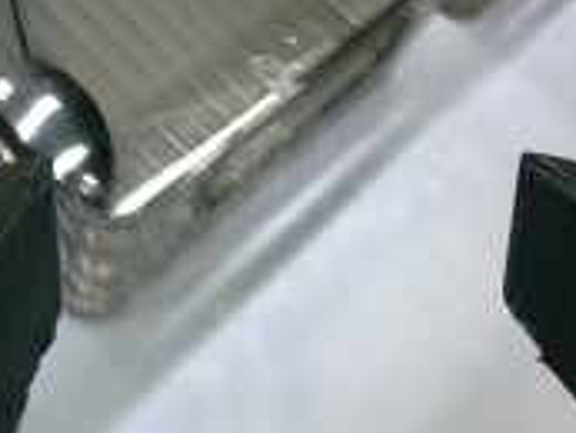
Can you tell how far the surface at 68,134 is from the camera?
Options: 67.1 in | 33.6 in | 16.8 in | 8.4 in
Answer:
8.4 in
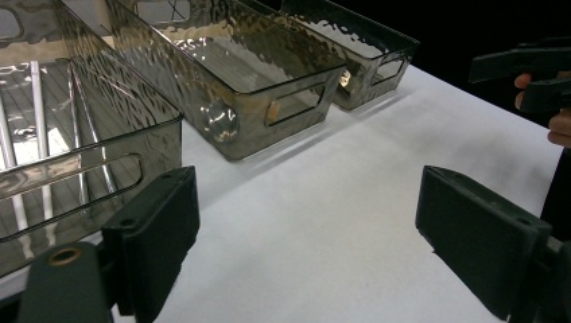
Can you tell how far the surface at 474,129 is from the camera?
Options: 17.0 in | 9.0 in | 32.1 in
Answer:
17.0 in
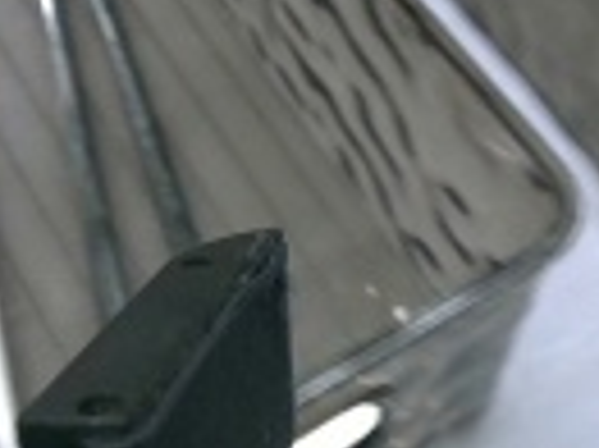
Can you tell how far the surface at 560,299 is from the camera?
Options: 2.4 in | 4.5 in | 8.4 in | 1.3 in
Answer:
8.4 in
